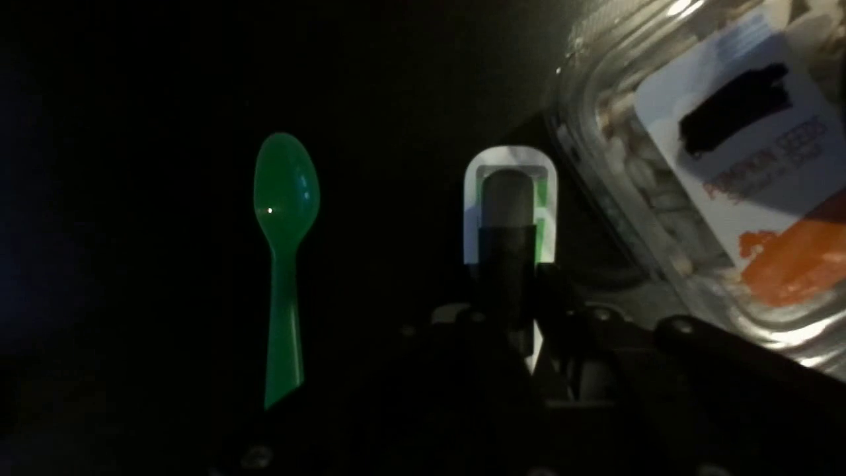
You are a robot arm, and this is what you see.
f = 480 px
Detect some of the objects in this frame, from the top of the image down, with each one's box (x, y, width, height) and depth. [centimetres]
- clear plastic container: [553, 0, 293, 371], 15.6 cm
- green plastic spoon: [254, 134, 66, 275], 23.4 cm

